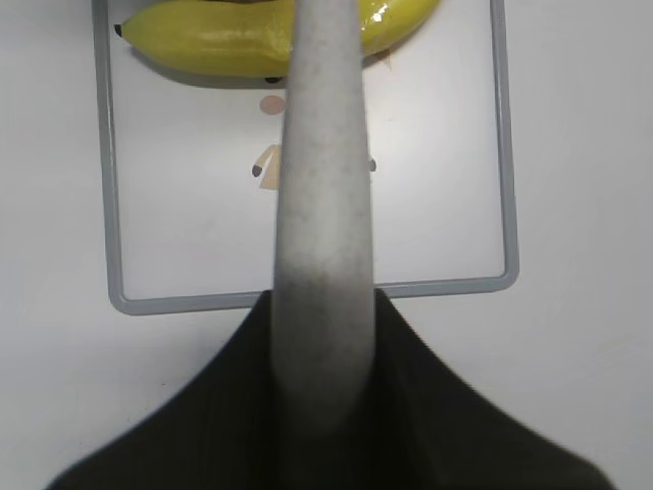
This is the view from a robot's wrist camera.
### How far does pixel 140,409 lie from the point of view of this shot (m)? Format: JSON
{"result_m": 0.275}

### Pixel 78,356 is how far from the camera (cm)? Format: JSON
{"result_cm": 27.4}

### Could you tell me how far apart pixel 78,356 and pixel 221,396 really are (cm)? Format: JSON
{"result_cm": 23.4}

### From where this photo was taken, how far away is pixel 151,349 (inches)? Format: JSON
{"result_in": 10.8}

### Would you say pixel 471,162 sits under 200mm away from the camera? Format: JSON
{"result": false}

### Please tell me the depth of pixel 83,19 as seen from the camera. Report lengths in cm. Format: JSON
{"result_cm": 27.2}

